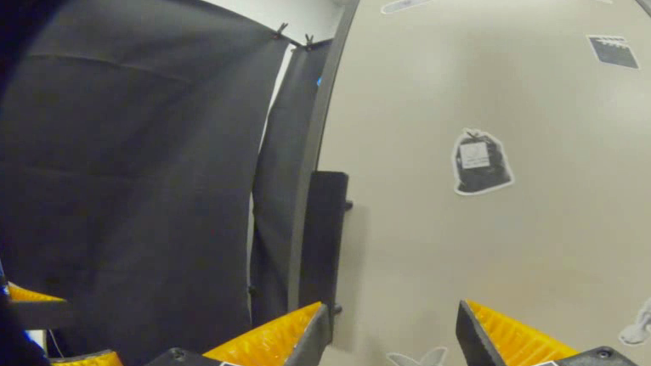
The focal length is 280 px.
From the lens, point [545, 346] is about 6.1 cm away.
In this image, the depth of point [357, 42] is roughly 27.0 cm.
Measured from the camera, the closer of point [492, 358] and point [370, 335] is point [492, 358].
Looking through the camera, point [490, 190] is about 16.7 cm away.
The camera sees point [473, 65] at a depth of 18.9 cm.
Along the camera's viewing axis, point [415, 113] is 21.3 cm out.
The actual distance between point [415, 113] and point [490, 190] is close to 9.6 cm.
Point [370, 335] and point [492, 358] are 15.5 cm apart.
